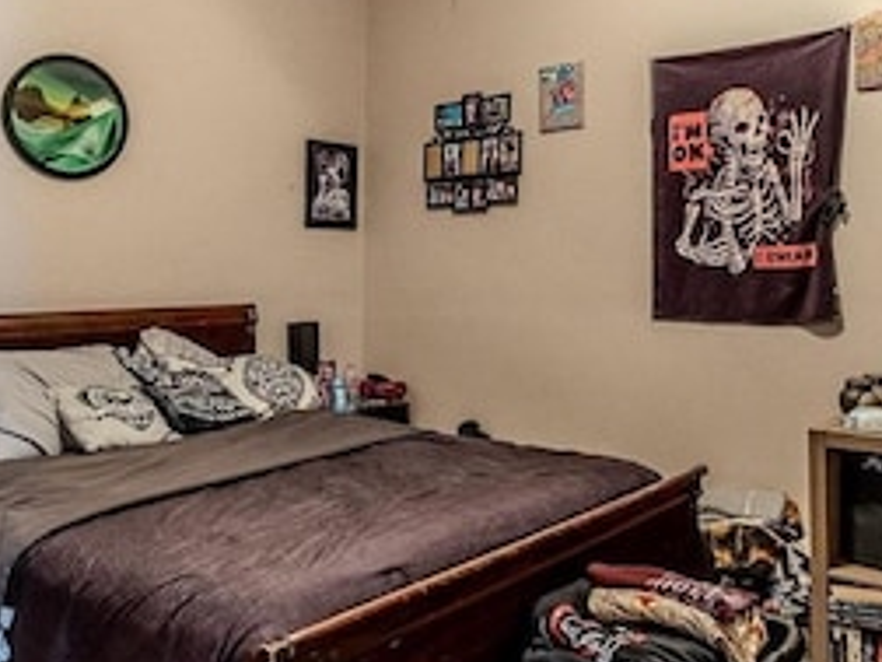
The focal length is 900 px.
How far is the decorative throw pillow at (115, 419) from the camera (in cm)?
293.9
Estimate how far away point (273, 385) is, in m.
3.574
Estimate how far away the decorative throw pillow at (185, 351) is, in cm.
352.5
